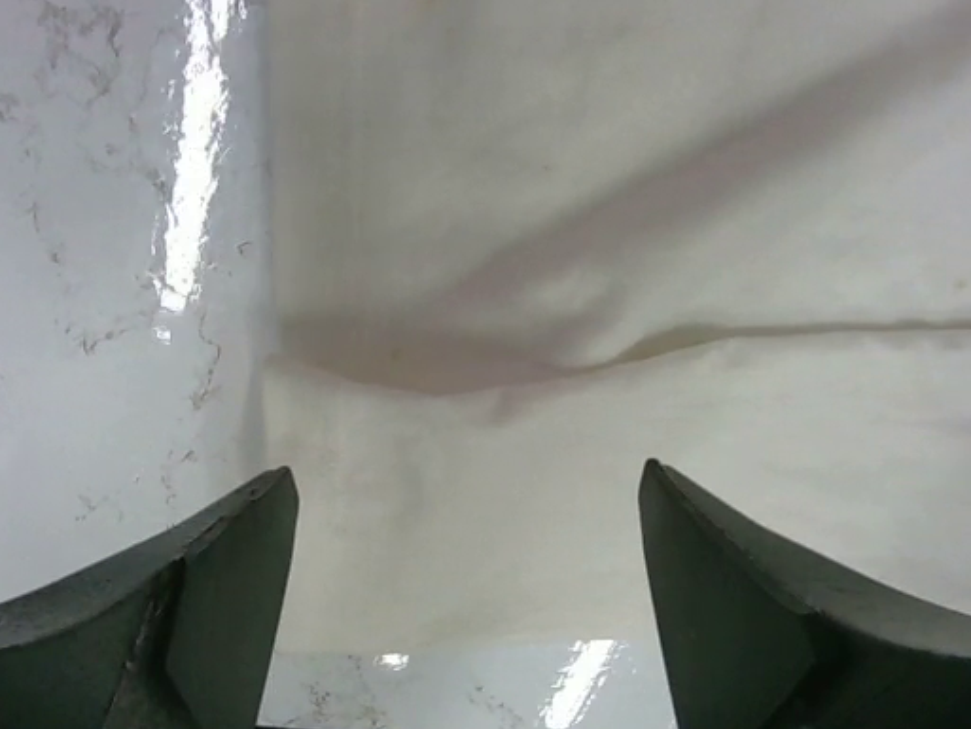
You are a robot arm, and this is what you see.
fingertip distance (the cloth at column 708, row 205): 0.103 metres
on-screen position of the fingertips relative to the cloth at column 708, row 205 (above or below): below
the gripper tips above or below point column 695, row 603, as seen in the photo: above
